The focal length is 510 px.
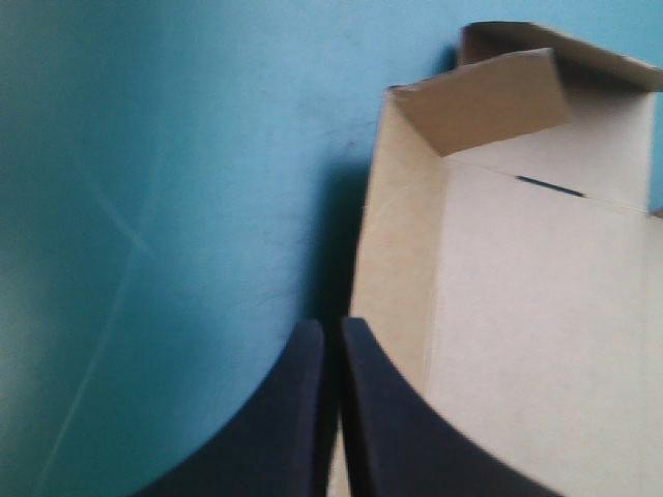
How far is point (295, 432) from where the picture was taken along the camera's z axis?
0.240ft

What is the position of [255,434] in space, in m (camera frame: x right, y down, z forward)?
(-0.010, 0.030, 0.073)

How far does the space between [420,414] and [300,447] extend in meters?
0.020

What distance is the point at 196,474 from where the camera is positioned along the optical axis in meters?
0.063

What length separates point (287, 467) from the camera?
64 mm

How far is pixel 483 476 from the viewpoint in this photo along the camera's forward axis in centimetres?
6.1

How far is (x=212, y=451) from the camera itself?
0.226ft

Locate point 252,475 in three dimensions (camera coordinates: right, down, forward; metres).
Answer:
(-0.009, 0.031, 0.062)

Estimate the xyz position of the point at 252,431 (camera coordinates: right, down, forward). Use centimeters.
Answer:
(-1.1, 3.0, 7.4)

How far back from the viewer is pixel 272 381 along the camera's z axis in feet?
0.292

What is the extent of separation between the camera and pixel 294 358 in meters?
0.097

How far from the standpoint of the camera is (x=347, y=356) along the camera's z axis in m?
0.097

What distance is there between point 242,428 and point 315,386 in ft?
0.054

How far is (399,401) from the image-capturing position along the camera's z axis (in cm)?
8.2
